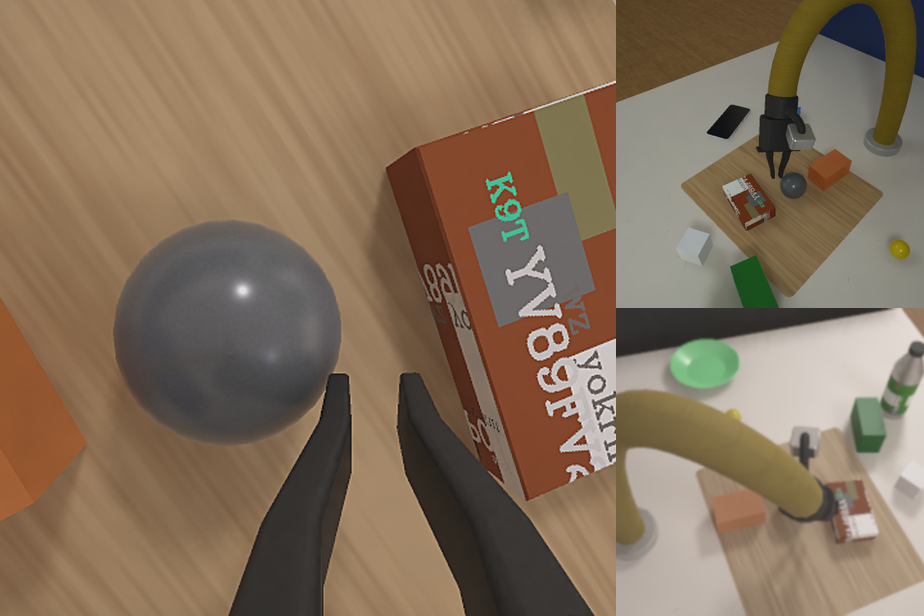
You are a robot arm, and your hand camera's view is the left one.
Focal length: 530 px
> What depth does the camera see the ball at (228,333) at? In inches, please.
4.2 inches.
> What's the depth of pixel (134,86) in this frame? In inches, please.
6.1 inches.
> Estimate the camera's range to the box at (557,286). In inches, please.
5.7 inches.
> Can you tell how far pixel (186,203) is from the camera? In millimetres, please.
159 millimetres.
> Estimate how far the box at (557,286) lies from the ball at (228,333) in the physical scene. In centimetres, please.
9.4 centimetres.
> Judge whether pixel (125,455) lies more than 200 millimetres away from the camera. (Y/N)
N.
